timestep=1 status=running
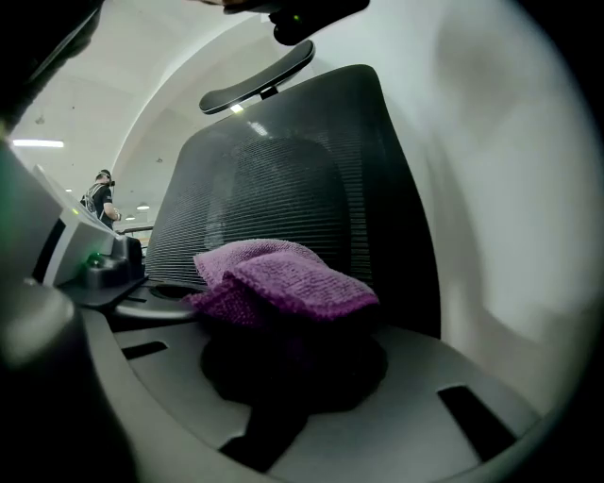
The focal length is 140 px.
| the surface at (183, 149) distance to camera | 319 mm |
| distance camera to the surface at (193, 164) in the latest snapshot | 281 mm |
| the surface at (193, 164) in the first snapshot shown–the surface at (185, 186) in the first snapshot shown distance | 62 mm |
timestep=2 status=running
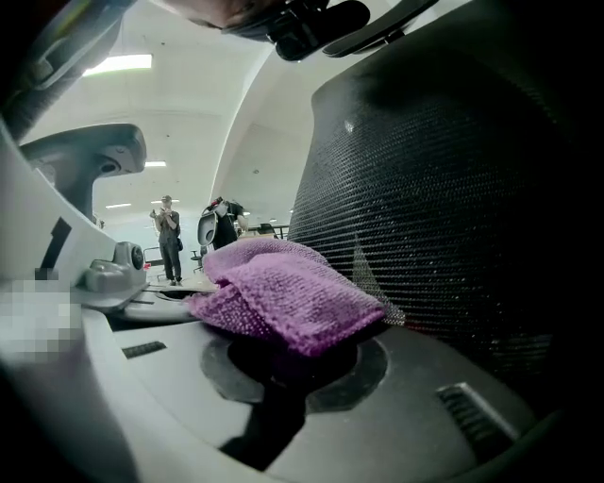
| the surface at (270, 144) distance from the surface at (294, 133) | 653 mm |
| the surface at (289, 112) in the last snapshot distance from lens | 2441 mm |
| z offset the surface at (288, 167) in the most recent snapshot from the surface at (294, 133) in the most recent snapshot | 1154 mm |
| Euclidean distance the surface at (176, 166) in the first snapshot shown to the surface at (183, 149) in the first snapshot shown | 68 mm |
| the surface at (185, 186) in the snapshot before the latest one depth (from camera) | 271 mm |
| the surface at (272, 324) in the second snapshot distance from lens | 67 mm |
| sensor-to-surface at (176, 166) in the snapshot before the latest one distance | 305 mm |
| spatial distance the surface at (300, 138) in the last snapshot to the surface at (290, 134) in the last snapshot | 310 mm |
